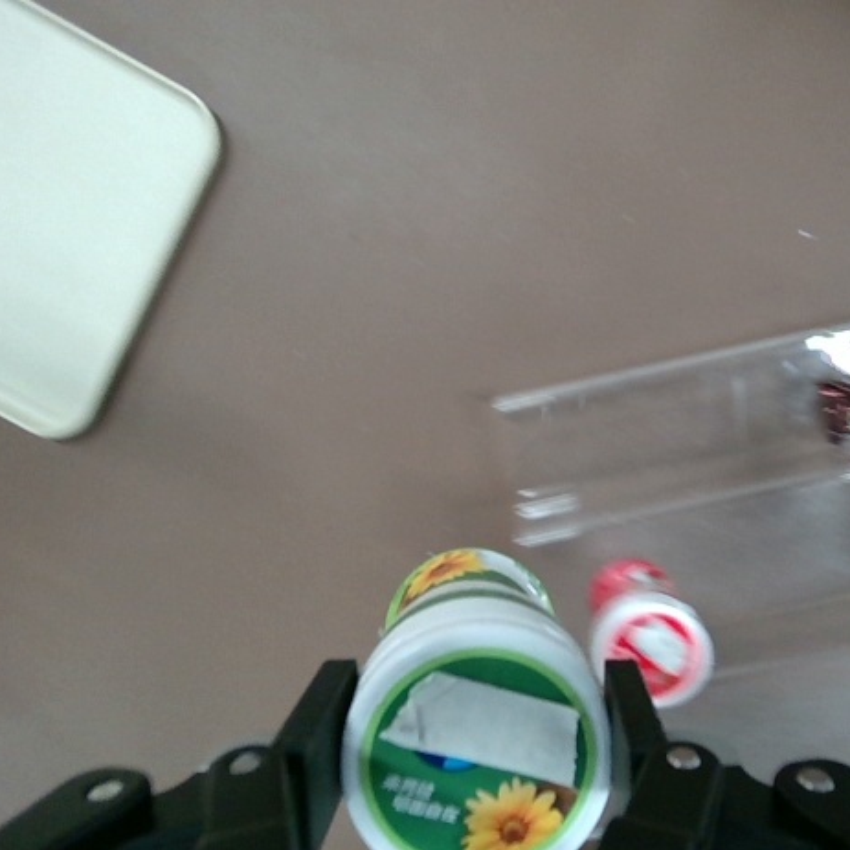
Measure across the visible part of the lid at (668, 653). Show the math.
True span ≈ 6.2 cm
Edges: (596, 617), (710, 674)
Apparent span = √((710 - 596)² + (674 - 617)²) = 127 px
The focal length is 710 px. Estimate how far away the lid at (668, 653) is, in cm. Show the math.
Distance = focal length × true span / apparent span = 710 × 6.2 / 127 = 34.7 cm
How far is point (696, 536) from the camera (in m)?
0.505
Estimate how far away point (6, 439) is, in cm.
52.0
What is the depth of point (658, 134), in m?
0.486
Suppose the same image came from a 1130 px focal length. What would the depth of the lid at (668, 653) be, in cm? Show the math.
Distance = focal length × true span / apparent span = 1130 × 6.2 / 127 = 55.2 cm
